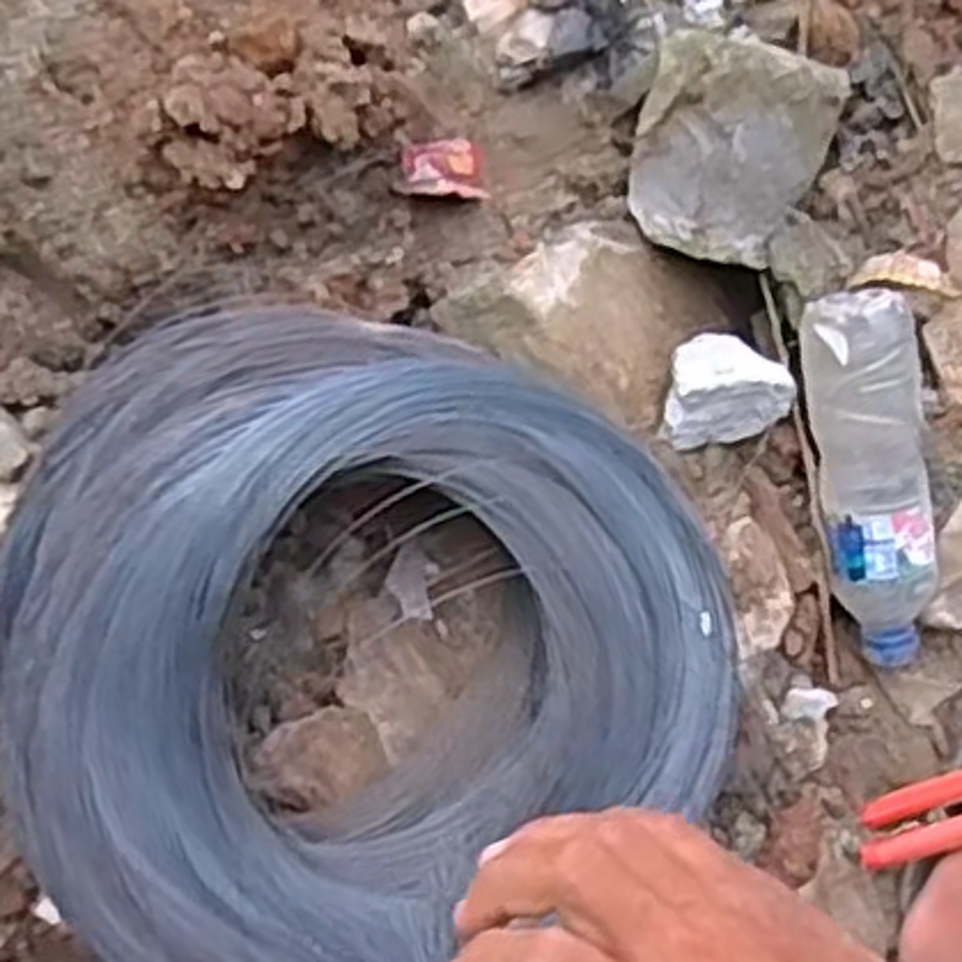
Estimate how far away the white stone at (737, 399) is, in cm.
84.6
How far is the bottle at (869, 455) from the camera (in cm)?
79.8
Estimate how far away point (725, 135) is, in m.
0.771
